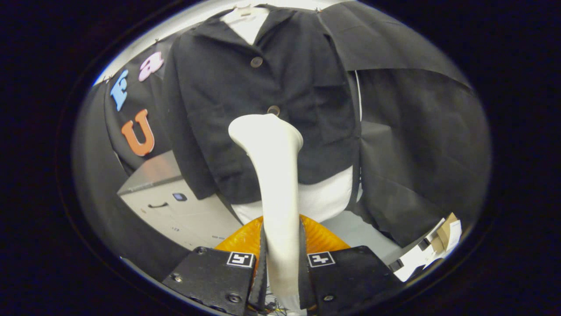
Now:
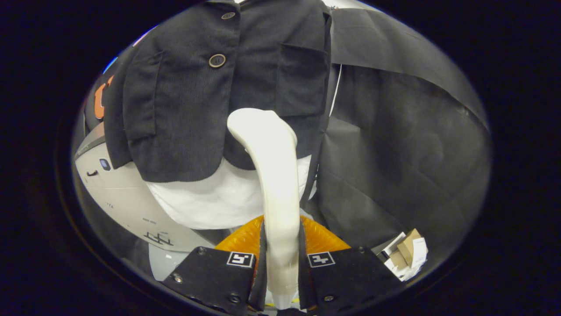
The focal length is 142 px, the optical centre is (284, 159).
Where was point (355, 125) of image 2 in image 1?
[385, 125]
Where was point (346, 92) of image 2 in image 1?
[368, 95]
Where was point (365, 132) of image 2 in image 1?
[395, 129]
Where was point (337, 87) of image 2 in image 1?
[359, 91]
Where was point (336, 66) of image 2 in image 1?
[351, 72]
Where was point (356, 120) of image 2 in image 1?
[385, 120]
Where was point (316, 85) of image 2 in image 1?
[345, 112]
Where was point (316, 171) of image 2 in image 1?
[359, 174]
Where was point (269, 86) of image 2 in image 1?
[315, 123]
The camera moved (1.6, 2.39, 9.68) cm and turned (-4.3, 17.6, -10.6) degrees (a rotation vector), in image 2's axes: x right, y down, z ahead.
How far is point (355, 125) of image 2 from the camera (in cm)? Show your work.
Same point in image 1: (385, 125)
Lens distortion: too large to triangulate
Depth ≈ 65.8 cm
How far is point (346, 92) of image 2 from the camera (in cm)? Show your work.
Same point in image 1: (368, 95)
Lens distortion: too large to triangulate
Depth ≈ 62.8 cm
